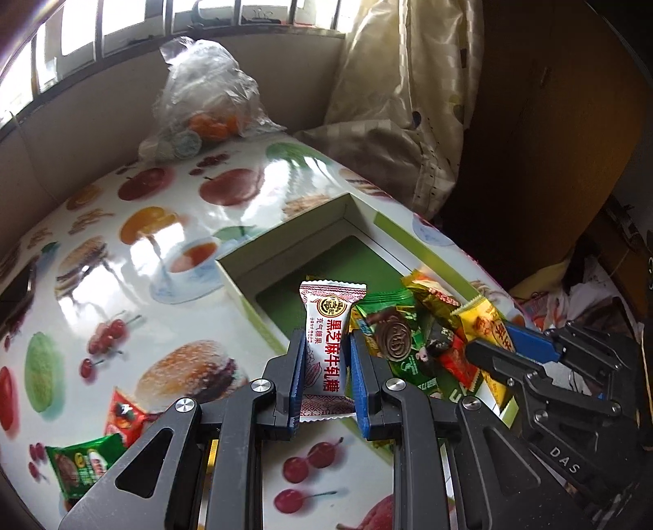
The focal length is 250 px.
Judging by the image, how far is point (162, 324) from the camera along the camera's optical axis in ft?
0.56

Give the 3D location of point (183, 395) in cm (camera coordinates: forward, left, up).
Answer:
(14.3, 10.1, -8.6)

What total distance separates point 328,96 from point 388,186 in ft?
1.00

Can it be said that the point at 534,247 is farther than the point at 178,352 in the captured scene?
Yes

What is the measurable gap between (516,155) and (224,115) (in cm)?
82.8

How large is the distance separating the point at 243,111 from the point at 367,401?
374 mm

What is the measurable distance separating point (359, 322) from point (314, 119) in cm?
60.5

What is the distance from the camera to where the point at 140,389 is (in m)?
0.14

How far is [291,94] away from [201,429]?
64.4cm

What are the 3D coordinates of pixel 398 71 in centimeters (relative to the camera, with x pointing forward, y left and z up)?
(45.8, -18.4, 51.1)

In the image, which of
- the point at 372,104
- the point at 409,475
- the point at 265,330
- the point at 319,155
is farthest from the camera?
the point at 372,104

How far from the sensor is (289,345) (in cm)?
10.4

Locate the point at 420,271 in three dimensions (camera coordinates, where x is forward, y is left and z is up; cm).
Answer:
(22.4, -8.9, 0.2)

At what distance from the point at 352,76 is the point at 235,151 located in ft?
1.30

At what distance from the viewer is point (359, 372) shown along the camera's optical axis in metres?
0.09

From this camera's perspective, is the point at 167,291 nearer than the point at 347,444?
No

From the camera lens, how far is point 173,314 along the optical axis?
0.584 ft

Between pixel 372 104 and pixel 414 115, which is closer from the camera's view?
pixel 414 115

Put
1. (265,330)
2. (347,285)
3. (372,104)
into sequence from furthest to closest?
(372,104), (265,330), (347,285)

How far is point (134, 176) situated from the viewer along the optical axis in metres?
0.29

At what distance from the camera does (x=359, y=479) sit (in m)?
0.12

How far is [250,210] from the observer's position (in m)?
0.26

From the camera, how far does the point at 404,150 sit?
1.732 feet
